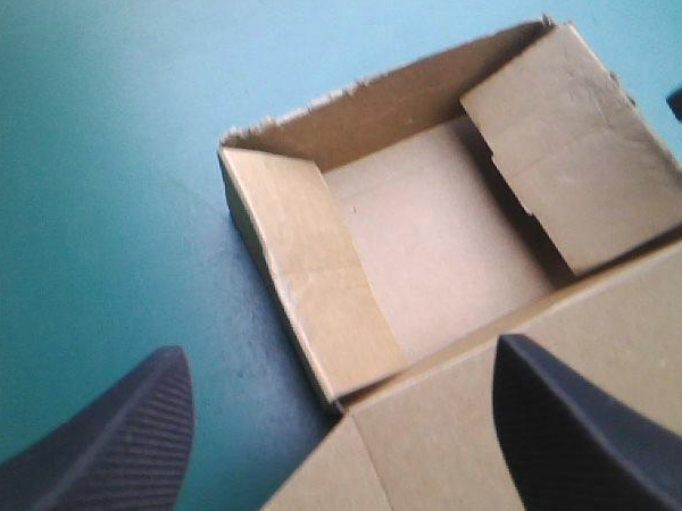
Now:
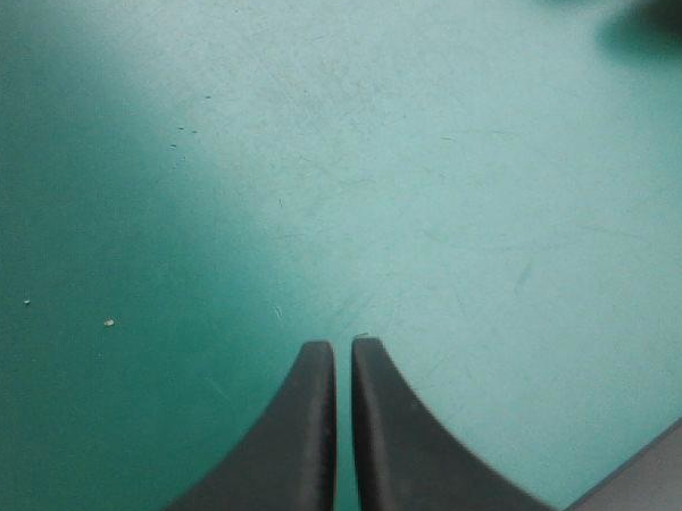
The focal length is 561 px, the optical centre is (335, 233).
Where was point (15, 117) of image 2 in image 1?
[35, 356]
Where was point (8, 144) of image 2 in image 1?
[22, 386]
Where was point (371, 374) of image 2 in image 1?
on the gripper
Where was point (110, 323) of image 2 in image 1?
out of view
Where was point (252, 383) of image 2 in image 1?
out of view
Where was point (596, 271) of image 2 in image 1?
out of view
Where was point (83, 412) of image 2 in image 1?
out of view
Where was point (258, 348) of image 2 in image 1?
out of view
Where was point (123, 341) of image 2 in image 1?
out of view
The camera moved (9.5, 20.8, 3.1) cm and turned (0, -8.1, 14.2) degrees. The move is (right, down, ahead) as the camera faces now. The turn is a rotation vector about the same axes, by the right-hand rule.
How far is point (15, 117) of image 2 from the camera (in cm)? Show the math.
Same point in image 1: (35, 356)
Lens distortion: small
Without the rotation = (35, 356) rotated by (0, 8.1, -14.2) degrees = (166, 405)
Shift in y = 405 - 117 = 288 px
Pixels from centre = 405 - 233 = 172 px
Depth = (focal length * move down - pixels from centre * move ahead) / shift = (561 * 20.8 - 172 * 3.1) / 288 = (11668.8 - 533.2) / 288 = 11135.6 / 288 = 38.7 cm
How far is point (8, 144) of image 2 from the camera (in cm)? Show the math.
Same point in image 1: (22, 386)
Lens distortion: small
Without the rotation = (22, 386) rotated by (0, 8.1, -14.2) degrees = (161, 435)
Shift in y = 435 - 144 = 291 px
Pixels from centre = 435 - 233 = 202 px
Depth = (focal length * move down - pixels from centre * move ahead) / shift = (561 * 20.8 - 202 * 3.1) / 291 = (11668.8 - 626.2) / 291 = 11042.6 / 291 = 37.9 cm
